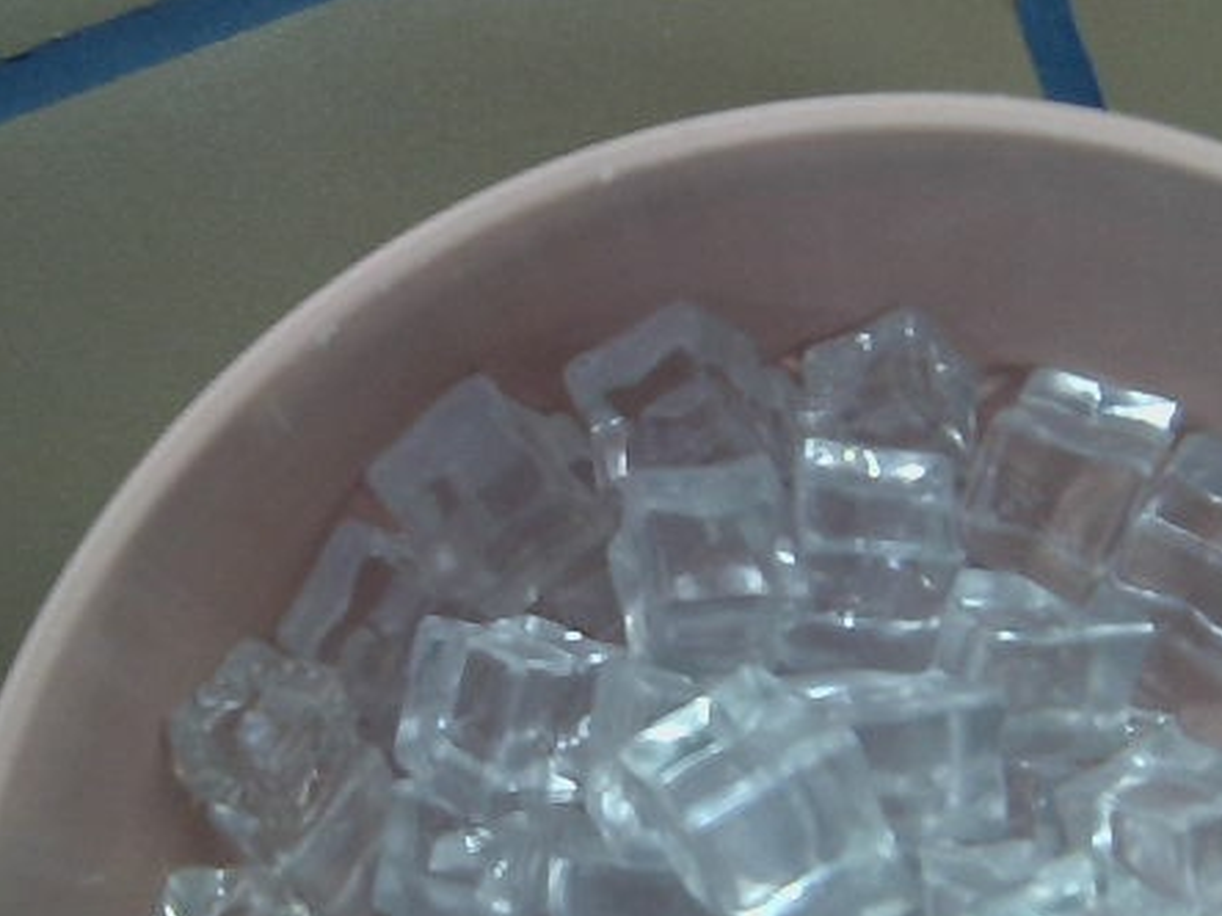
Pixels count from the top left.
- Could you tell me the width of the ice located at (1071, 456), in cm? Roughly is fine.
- 2 cm
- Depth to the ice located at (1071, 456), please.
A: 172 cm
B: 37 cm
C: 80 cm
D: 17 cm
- D
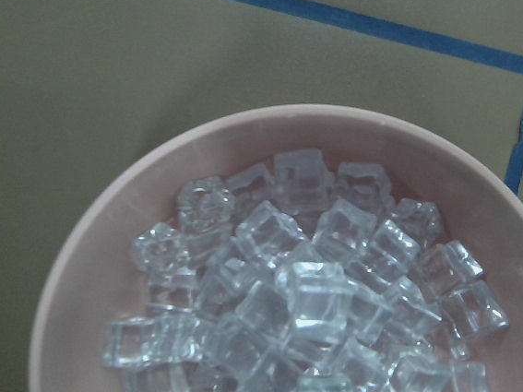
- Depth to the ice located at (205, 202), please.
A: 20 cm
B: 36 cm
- A
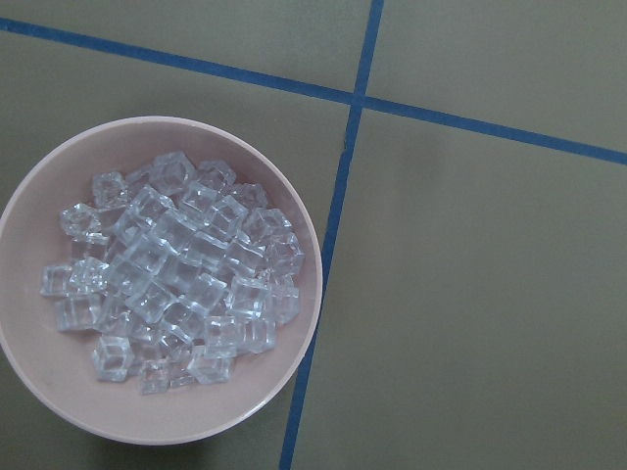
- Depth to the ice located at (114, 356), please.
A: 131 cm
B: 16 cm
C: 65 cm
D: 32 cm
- D
